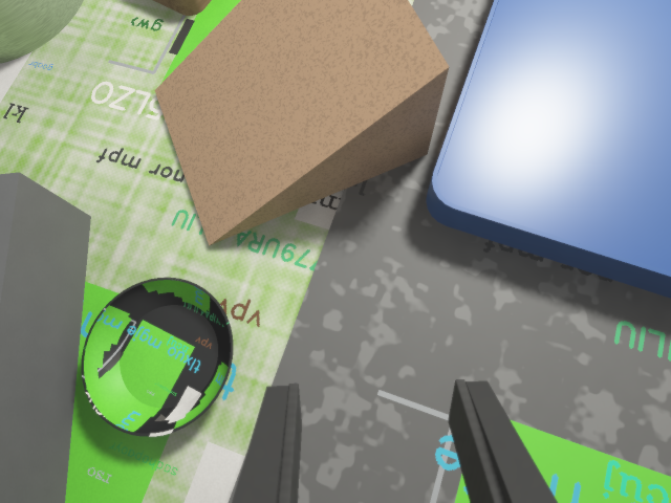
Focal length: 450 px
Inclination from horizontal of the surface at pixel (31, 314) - 90 degrees
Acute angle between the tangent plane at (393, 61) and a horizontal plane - 29 degrees
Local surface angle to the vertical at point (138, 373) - 90 degrees
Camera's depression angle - 73 degrees
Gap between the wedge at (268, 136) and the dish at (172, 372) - 0.8 in
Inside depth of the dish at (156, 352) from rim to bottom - 0.4 in
